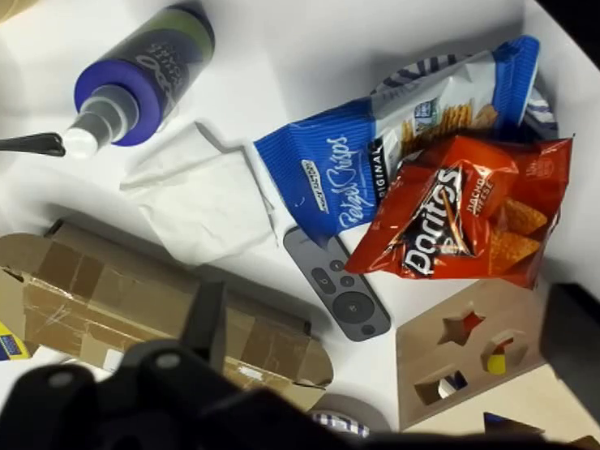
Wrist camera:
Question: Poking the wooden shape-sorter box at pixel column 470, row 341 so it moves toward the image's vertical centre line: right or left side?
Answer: right

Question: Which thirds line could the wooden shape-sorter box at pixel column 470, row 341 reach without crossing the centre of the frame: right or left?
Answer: right

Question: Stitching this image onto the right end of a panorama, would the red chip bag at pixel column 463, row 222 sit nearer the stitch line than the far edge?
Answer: no

